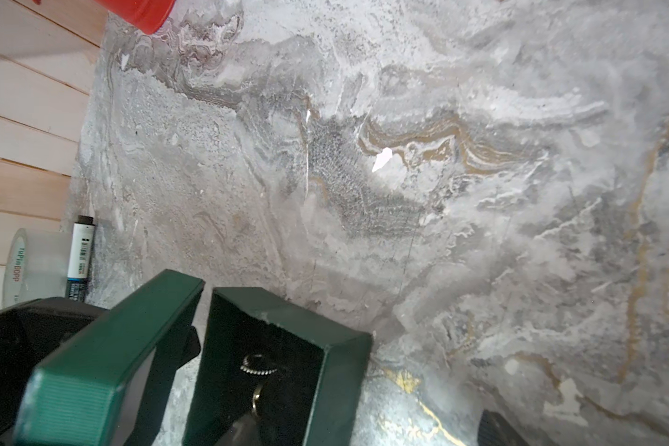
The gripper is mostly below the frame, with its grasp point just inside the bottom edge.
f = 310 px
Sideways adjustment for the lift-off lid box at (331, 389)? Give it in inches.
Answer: Left 0.7 in.
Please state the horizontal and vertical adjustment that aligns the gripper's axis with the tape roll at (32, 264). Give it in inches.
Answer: Left 14.6 in / down 2.8 in.
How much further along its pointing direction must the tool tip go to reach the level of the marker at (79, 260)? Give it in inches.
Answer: 9.2 in.
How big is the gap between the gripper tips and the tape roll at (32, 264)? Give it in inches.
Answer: 17.4 in.
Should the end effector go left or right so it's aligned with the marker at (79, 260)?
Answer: Left.
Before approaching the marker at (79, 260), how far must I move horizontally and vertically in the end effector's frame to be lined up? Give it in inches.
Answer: Left 12.6 in / down 2.7 in.
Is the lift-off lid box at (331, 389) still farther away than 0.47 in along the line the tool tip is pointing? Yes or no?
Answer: Yes.
